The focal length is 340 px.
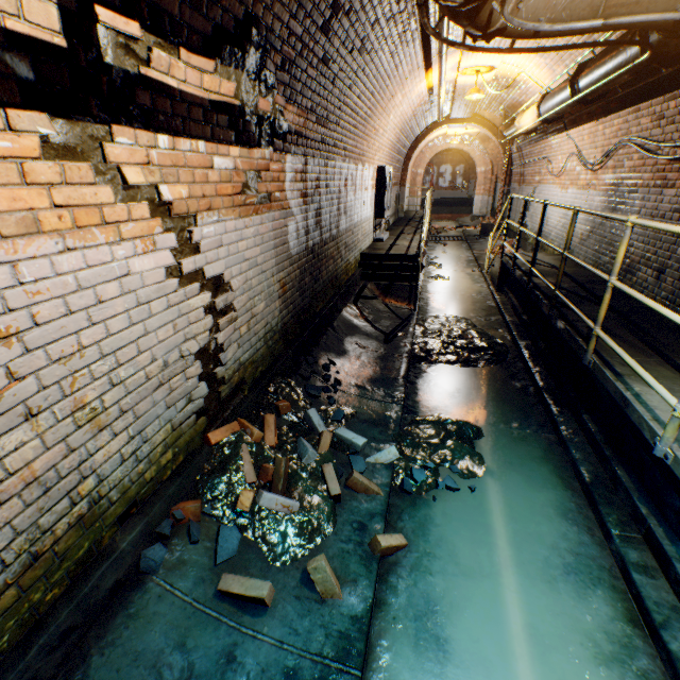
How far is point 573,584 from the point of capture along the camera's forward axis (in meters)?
2.33

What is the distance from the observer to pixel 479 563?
8.13 ft

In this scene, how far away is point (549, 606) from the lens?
2223 millimetres

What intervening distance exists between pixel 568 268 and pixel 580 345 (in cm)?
370

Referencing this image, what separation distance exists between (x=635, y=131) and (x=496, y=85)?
5.34m

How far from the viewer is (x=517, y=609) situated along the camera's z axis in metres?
2.21

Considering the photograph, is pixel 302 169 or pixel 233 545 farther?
pixel 302 169

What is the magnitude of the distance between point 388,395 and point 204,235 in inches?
109

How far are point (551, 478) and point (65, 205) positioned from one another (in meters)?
4.06

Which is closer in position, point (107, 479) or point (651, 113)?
point (107, 479)

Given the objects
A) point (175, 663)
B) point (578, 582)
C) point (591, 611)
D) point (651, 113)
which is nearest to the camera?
point (175, 663)

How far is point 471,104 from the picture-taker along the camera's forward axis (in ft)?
36.2

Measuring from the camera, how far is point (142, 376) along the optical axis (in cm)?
207

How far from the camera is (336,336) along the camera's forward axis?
5.23m

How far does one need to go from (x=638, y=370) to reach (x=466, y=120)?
48.6ft

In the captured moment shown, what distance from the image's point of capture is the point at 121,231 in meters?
1.82

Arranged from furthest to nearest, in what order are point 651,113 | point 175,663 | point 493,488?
1. point 651,113
2. point 493,488
3. point 175,663

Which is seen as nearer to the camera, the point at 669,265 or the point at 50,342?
the point at 50,342

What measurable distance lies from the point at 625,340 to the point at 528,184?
984 centimetres

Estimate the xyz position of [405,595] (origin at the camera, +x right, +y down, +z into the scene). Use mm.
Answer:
(442, 1728, 2299)

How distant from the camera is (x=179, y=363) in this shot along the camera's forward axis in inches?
91.9

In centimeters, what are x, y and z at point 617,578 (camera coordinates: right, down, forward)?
(193, 166, 237)

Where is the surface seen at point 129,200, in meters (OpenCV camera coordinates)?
(-1.14, -0.75, 1.83)
